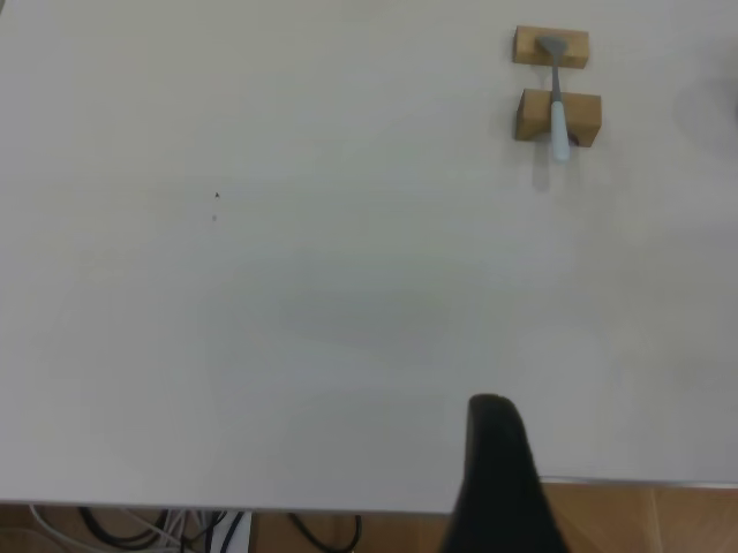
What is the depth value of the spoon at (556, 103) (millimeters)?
Approx. 549 mm
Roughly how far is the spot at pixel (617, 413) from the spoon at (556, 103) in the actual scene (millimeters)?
Approx. 239 mm
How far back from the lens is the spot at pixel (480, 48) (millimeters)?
Approx. 620 mm
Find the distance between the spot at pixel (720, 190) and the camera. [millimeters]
Approx. 561 mm
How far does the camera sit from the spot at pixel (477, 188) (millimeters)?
Approx. 560 mm
